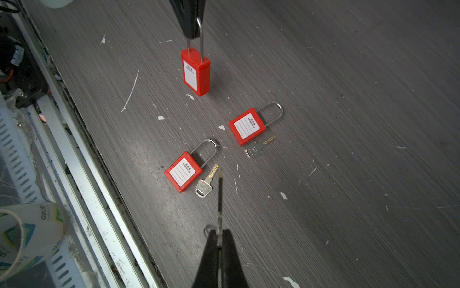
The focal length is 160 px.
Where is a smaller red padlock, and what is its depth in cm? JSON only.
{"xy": [246, 126], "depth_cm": 24.3}
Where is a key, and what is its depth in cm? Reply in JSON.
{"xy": [254, 149], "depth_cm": 25.5}
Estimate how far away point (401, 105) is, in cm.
25.3
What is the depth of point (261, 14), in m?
0.30
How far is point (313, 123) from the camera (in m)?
0.26
